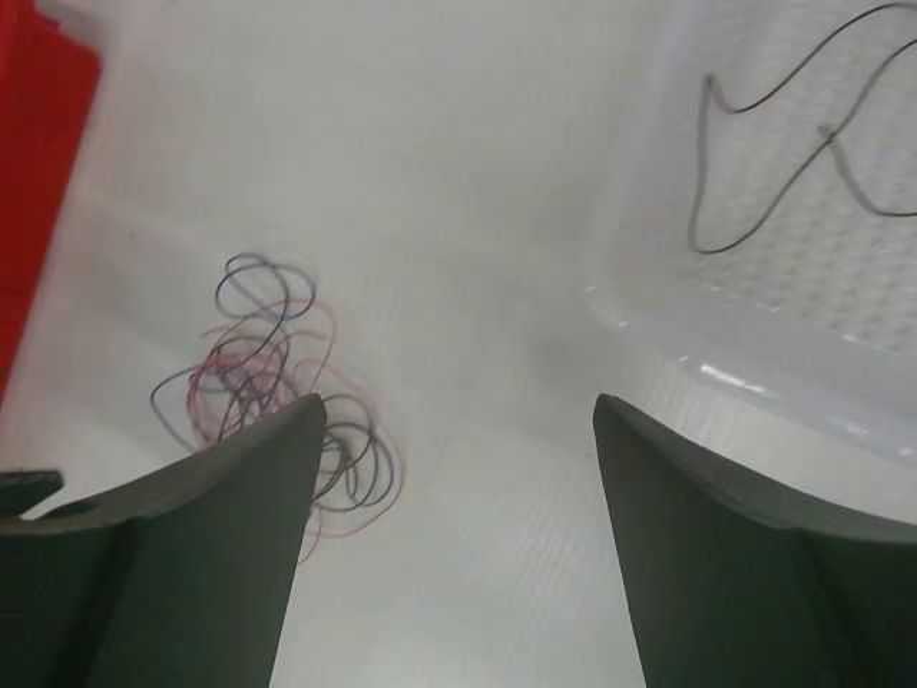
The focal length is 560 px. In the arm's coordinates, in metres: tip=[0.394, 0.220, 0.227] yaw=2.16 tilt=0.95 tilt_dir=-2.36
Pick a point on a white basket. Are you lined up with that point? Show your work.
White basket: pixel (797, 318)
Going straight down, the gripper lands at: (547, 383)
Offset right in the image ≈ 0.141 m
Offset up in the image ≈ 0.037 m
Image right, in the arm's axes = (cos(yaw), sin(yaw)) = (cos(2.16), sin(2.16)) = (-0.556, 0.831)
Image up, in the arm's axes = (-sin(yaw), cos(yaw)) = (-0.831, -0.556)
Move = offset right · image right + offset up · image up = 0.141 · (-0.556, 0.831) + 0.037 · (-0.831, -0.556) = (-0.109, 0.097) m
New position = tip + move = (0.394, 0.220) + (-0.109, 0.097) = (0.285, 0.317) m
Distance to move = √((-0.109)² + 0.097²) = 0.146 m
Lined up (within 0.02 m)? 0.146 ≥ 0.02, so no
